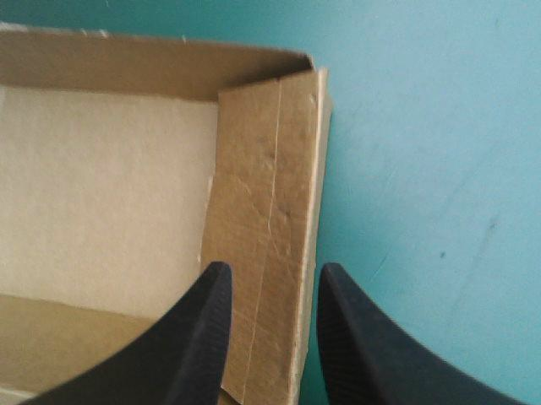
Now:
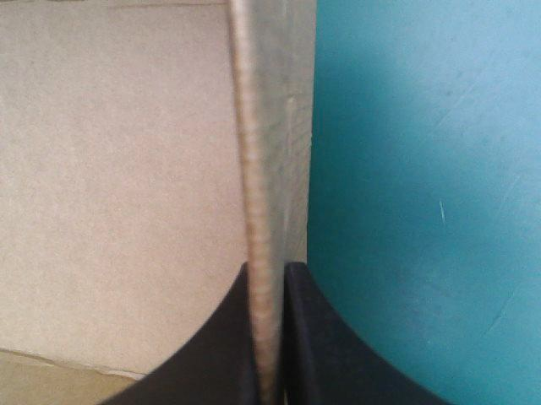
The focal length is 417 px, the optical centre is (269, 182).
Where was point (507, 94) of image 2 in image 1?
[383, 120]
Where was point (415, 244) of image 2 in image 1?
[328, 217]
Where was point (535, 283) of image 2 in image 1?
[400, 239]
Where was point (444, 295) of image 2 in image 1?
[346, 252]
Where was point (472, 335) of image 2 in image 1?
[363, 278]
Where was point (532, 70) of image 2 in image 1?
[397, 107]
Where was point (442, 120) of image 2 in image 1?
[346, 135]
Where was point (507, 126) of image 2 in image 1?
[383, 140]
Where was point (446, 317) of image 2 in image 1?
[347, 267]
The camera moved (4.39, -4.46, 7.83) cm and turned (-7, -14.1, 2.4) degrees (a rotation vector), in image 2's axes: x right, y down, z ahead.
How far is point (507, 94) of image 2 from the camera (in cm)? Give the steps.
In image 1: (383, 120)
Lens distortion: small
Without the rotation = (383, 120) rotated by (7, 14.1, -2.4) degrees = (505, 49)
Disparity in y = 49 - 94 = -45 px
Pixels from centre = 49 - 182 = -133 px
Depth = (focal length * move down - pixels from centre * move ahead) / disparity = (417 * (-4.46) - (-133) * 7.83) / (-45) = (-1859.82 - (-1041.39)) / (-45) = -818.43 / (-45) = 18.2 cm
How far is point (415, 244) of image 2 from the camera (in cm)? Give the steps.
In image 1: (328, 217)
Lens distortion: small
Without the rotation = (328, 217) rotated by (7, 14.1, -2.4) degrees = (439, 161)
Disparity in y = 161 - 244 = -83 px
Pixels from centre = 161 - 182 = -21 px
Depth = (focal length * move down - pixels from centre * move ahead) / disparity = (417 * (-4.46) - (-21) * 7.83) / (-83) = (-1859.82 - (-164.43)) / (-83) = -1695.39 / (-83) = 20.4 cm
